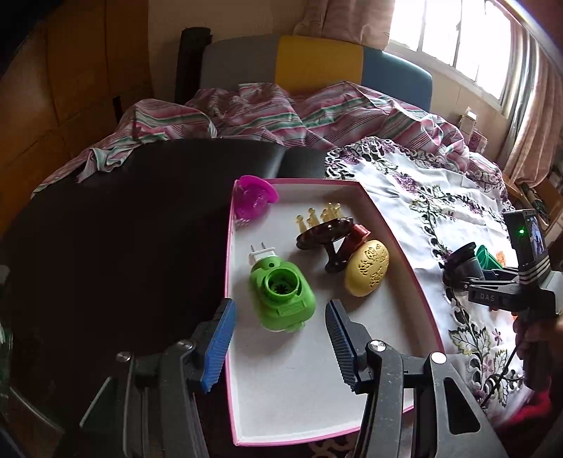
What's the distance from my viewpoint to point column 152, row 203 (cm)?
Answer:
30.5 cm
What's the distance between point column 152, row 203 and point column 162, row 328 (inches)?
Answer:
8.5 in
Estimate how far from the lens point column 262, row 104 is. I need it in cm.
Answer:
58.2 cm
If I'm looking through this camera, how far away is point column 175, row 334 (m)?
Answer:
0.178 m
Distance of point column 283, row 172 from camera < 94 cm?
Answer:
yes
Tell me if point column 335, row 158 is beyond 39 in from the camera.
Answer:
no
